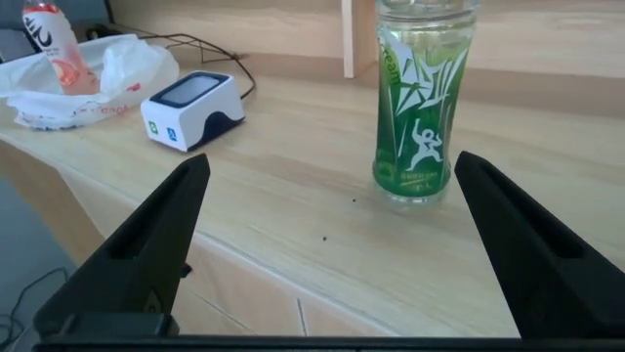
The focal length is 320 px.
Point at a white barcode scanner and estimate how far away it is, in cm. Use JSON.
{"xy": [190, 106], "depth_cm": 39.1}
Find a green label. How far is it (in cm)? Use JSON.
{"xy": [422, 99], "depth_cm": 22.3}
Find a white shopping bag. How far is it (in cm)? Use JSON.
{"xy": [137, 76], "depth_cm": 54.4}
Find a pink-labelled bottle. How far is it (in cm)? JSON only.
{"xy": [48, 34], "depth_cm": 56.2}
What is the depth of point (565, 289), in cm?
6.7
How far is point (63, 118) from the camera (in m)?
0.517
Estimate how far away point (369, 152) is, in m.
0.360
